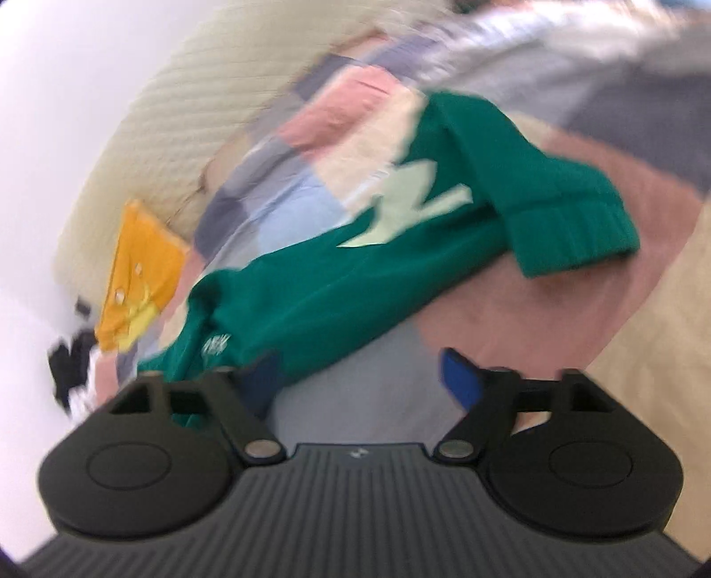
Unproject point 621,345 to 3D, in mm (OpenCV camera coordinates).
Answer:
(144, 39, 137)

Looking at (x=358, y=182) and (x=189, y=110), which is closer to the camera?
(x=358, y=182)

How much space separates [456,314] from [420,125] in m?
0.156

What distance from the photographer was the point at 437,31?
58.2 centimetres

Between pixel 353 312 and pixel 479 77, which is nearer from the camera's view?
pixel 353 312

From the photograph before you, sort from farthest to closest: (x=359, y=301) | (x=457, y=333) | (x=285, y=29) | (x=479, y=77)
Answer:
(x=285, y=29), (x=479, y=77), (x=359, y=301), (x=457, y=333)

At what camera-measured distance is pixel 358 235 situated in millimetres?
382

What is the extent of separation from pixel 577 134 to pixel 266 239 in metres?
0.503

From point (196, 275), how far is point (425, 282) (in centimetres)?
62.4

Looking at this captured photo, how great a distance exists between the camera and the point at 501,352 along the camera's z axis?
0.193 metres

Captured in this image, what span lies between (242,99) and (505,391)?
101.1 cm

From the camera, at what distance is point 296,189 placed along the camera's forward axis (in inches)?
23.97

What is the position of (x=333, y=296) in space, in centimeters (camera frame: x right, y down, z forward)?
(-2.4, 1.9, 28.3)

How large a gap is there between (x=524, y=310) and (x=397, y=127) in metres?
0.404

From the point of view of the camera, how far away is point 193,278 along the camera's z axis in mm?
709

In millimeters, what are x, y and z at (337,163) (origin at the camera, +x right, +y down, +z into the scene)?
(-42, -201, 572)

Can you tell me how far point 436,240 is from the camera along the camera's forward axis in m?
0.272

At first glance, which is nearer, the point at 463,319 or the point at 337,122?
the point at 463,319

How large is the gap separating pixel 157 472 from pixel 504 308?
0.709 feet

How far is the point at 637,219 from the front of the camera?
16.6 cm

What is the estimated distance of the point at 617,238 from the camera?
0.143 meters

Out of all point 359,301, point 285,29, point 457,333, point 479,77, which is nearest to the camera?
point 457,333

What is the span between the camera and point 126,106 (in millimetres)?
799
